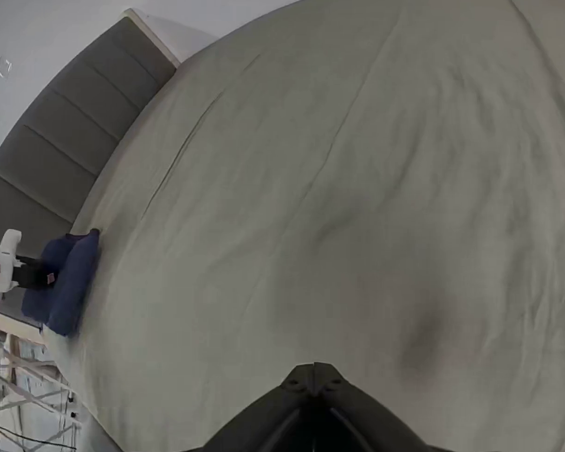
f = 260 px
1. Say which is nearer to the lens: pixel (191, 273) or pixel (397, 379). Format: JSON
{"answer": "pixel (397, 379)"}
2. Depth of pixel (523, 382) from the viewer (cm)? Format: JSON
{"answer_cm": 8.0}
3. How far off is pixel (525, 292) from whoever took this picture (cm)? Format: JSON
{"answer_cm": 10.3}
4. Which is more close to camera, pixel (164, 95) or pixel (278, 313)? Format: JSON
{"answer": "pixel (278, 313)"}
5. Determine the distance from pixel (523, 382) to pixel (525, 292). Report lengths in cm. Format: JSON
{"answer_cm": 5.2}
